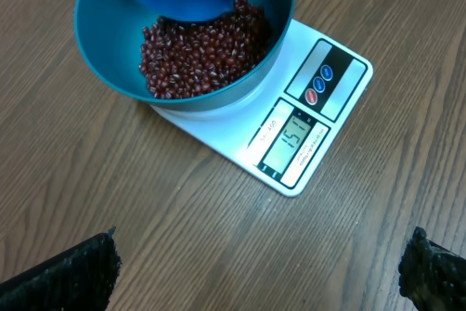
Is the teal bowl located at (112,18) higher or lower than the gripper's aim point in the wrist camera, and by what distance in cm? Use a full sentence.
For the arm to point straight at the teal bowl, its up/down shift in the gripper's own frame is 5.7 centimetres up.

how much do we shift the wrist sideways to center the fingers on the display
Give it in cm. Use a full sentence.
Taken left-right from the claw, the display is located 2.7 centimetres to the right.

Does the direction the gripper faces take it within 2 centimetres of the scale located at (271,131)?
no

Could you tell me how far to the left or right the teal bowl is from the fingers in cm? Use a full sentence.
To line the gripper up with the teal bowl, it needs to move 13.1 centimetres to the left.

Robot self-check: advance 40 centimetres in gripper direction; still short of the teal bowl?
no

